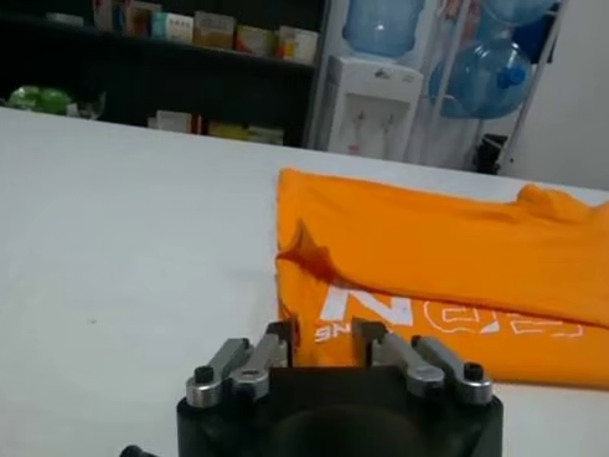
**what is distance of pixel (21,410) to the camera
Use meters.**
0.177

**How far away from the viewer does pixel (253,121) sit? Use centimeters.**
175.0

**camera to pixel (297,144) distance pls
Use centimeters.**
178.9

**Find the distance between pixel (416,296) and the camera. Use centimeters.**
29.4

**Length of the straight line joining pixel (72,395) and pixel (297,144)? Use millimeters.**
1663

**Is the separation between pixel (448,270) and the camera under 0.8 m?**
Yes

